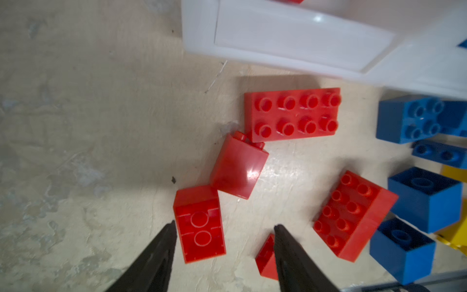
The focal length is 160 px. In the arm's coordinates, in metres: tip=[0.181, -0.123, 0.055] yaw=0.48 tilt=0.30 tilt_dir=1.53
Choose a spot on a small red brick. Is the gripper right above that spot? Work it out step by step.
Small red brick: pixel (199, 227)
Spot straight below the gripper: (219, 210)
Error right in the picture ≈ -0.014 m
Error up in the picture ≈ -0.013 m
Picture right, in the arm's axes = (cos(yaw), sin(yaw)) = (cos(0.48), sin(0.48)) = (0.887, 0.462)
Picture up, in the arm's axes = (-sin(yaw), cos(yaw)) = (-0.462, 0.887)
Move = error right * picture right + error up * picture up = -0.014 * (0.887, 0.462) + (-0.013) * (-0.462, 0.887) = (-0.006, -0.018) m
New position = tip + move = (0.181, -0.123) + (-0.006, -0.018) = (0.175, -0.141) m
Length of the move = sqrt((-0.006)^2 + (-0.018)^2) = 0.019 m
Lined up (within 0.02 m)? 0.019 < 0.02, so yes
